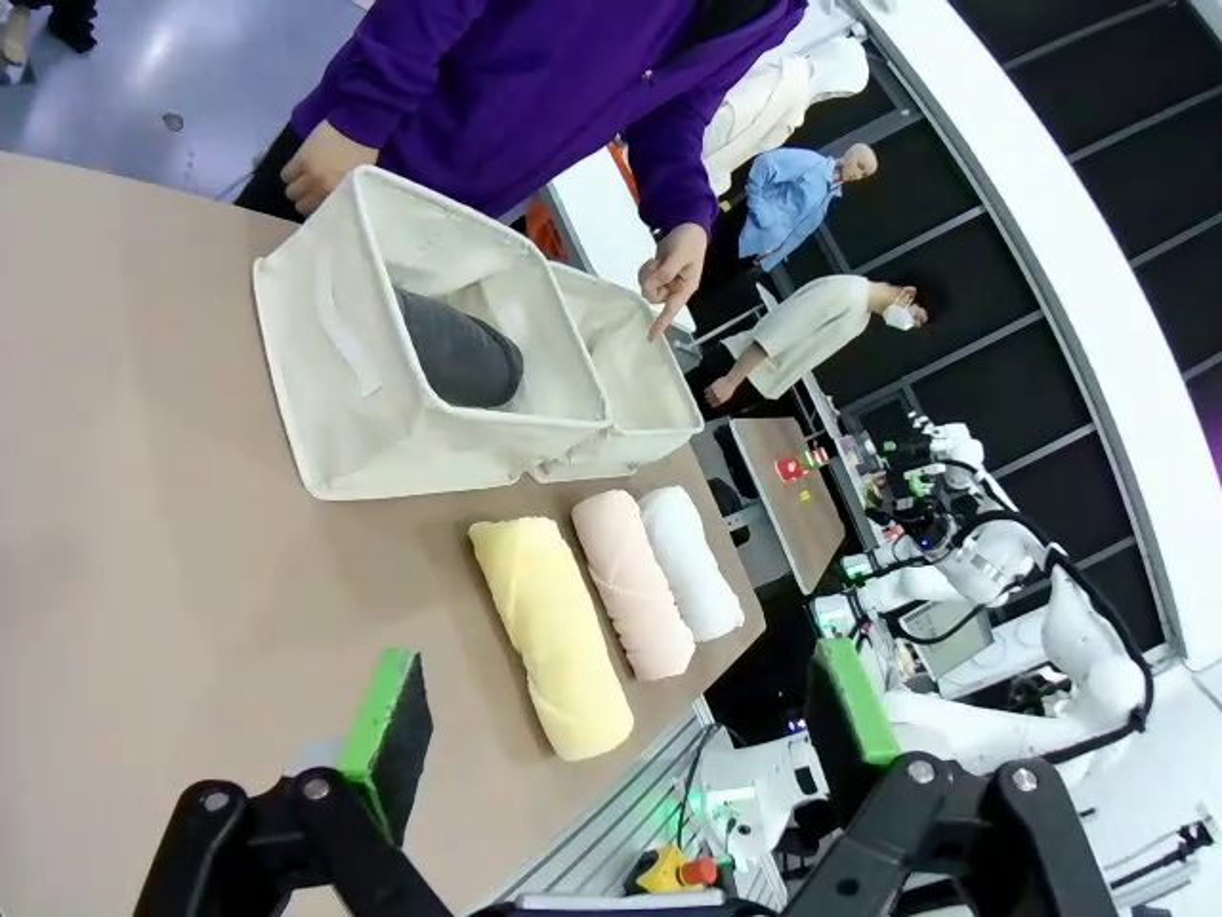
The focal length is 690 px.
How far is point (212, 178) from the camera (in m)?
1.593
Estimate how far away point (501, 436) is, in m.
0.539
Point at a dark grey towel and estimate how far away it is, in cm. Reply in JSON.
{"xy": [468, 362], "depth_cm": 60.5}
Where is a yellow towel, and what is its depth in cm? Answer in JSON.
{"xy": [524, 554], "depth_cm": 58.1}
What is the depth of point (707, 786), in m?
1.032
